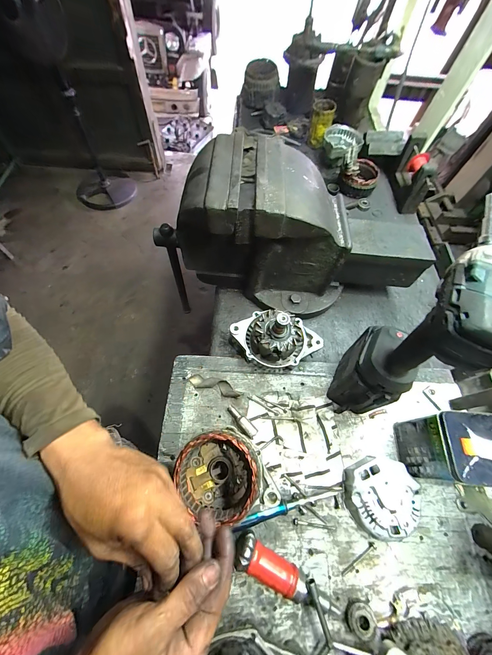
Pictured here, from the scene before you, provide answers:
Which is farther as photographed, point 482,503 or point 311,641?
point 482,503

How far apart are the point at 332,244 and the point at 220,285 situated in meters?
0.269

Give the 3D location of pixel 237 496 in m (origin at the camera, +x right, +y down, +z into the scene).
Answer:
(-0.014, 0.253, 0.386)

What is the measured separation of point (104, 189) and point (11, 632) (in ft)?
7.817

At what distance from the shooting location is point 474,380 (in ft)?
1.665

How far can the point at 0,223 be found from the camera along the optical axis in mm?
1800

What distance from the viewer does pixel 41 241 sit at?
1798 mm

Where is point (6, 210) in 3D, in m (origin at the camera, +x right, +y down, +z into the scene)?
(-1.795, -0.875, 1.907)

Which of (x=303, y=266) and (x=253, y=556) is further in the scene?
(x=303, y=266)

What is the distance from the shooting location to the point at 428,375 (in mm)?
554

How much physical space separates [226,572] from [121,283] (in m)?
1.751

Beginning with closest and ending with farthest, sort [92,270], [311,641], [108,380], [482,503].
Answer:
[311,641] < [482,503] < [108,380] < [92,270]

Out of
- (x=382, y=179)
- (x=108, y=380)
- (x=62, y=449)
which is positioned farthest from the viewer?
(x=108, y=380)

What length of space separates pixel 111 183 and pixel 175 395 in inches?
84.31

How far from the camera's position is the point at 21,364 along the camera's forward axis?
27.3 centimetres

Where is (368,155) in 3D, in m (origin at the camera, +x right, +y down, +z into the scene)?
(0.390, -0.551, 0.834)

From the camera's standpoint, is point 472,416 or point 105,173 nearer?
point 472,416

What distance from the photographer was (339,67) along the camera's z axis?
916mm

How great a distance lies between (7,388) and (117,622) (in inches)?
9.02

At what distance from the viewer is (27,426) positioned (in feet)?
0.811

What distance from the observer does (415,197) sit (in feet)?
2.494

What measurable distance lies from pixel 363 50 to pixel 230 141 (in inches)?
26.11

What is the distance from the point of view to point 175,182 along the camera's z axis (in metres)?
2.160
